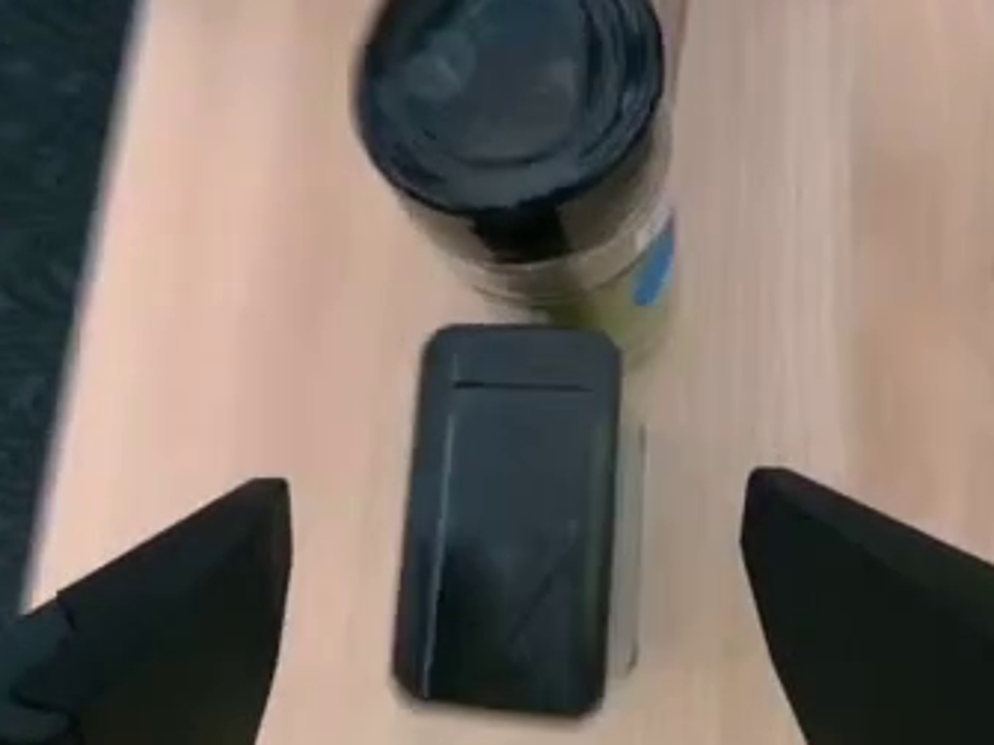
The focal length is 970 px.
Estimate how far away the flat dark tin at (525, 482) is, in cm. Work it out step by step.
Real size ~ 5.6 cm
Edge pixels: (508, 710), (538, 325)
Size in pixels = sqrt((538 - 508)**2 + (710 - 325)**2) = 386 px
Depth = focal length * real size / size in pixels = 970 * 5.6 / 386 = 14.1 cm
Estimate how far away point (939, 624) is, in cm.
7.1
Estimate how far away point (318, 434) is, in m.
0.243
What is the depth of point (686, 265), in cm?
23.1
